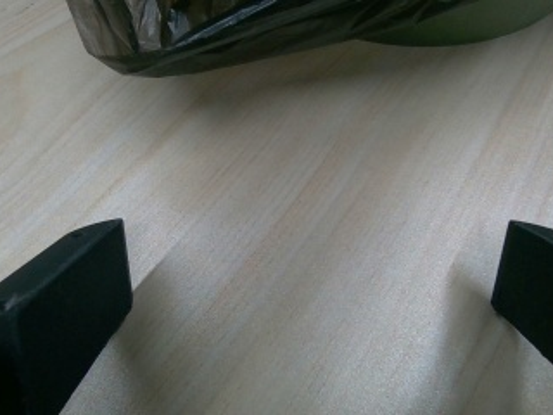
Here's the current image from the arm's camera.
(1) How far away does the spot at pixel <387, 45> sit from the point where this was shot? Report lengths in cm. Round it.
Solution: 14
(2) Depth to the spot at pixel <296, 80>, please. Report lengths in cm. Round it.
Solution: 13
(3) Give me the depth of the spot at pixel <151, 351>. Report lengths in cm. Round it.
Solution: 9
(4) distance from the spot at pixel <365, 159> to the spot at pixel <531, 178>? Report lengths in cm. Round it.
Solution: 5
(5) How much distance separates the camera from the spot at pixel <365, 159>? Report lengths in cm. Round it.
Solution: 12
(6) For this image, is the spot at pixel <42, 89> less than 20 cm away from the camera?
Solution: Yes.
